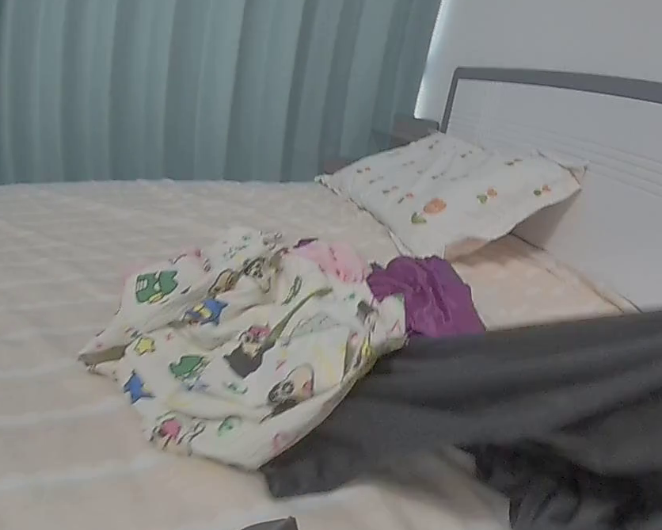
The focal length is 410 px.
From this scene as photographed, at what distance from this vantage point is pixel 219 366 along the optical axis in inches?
14.90

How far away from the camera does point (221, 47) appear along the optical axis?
145.4cm

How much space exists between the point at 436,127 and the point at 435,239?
0.828 metres

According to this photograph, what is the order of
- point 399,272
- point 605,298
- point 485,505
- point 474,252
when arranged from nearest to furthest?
point 485,505 < point 399,272 < point 605,298 < point 474,252

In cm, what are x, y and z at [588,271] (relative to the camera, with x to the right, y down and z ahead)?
(53.7, 0.1, 75.6)

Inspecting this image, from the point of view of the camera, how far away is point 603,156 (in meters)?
0.728

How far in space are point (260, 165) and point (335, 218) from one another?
0.794 metres

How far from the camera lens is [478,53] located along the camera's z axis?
4.023 ft

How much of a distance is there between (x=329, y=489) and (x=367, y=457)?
0.052 meters

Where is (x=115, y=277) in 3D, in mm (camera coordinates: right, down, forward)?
(-326, 12, 628)

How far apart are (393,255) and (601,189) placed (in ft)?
1.511

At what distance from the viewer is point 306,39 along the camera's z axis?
1.517 metres

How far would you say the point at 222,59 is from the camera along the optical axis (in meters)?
1.472

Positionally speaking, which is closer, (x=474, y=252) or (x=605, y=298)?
(x=605, y=298)

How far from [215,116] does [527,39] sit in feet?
3.573

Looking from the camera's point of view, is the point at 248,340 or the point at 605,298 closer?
the point at 248,340

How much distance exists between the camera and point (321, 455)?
12.51 inches

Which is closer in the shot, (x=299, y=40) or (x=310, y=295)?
(x=310, y=295)

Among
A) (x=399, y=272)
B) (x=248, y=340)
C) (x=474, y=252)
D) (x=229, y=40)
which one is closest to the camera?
(x=248, y=340)

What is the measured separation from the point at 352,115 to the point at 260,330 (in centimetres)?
145.2

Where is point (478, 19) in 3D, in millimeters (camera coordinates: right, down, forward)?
(431, -842, 1236)

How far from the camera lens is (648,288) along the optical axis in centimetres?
61.0

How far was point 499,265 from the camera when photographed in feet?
2.667
